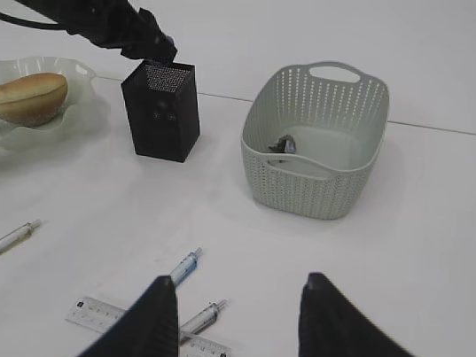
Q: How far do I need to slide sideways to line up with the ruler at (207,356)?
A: Maybe 2.3 centimetres left.
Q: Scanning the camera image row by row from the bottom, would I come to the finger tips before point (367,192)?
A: Yes.
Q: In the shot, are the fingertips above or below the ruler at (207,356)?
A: The fingertips appear above the ruler at (207,356) in the shot.
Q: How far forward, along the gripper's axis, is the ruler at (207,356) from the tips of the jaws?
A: Approx. 20.1 centimetres.
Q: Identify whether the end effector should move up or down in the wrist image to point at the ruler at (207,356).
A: The answer is down.
